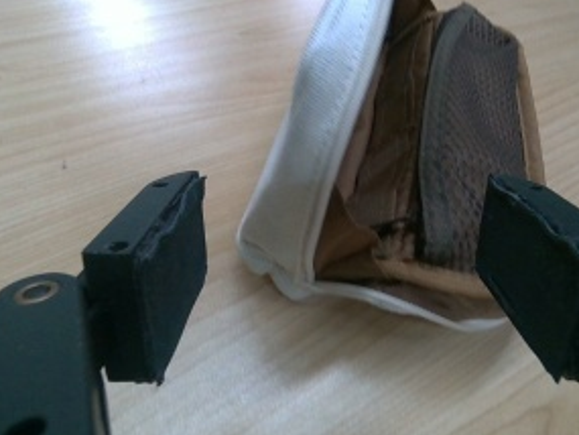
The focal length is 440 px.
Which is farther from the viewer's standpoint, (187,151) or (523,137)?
(187,151)

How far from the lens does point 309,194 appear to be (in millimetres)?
128

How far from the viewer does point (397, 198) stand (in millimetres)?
174

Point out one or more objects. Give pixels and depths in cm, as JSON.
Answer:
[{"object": "case", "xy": [413, 157], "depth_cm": 18.4}]

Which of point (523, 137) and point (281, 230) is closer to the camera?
point (281, 230)

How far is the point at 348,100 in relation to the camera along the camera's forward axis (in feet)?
0.363

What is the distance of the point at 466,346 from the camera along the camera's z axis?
180 millimetres

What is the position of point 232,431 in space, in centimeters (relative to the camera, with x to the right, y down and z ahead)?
(-1.9, 7.4, 15.5)

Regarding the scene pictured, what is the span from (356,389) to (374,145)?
0.123 meters

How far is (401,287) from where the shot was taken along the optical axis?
0.504ft

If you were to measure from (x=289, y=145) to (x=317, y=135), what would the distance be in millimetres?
11

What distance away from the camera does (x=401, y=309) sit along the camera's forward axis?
0.506ft

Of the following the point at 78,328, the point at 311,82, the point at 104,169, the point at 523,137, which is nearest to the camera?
the point at 78,328

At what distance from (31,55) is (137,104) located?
8.5 cm

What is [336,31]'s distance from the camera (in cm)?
11.2

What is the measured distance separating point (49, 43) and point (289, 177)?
0.251 meters

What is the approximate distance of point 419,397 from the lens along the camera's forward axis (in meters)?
0.167

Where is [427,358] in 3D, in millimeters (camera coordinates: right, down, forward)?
(56, 57, 176)
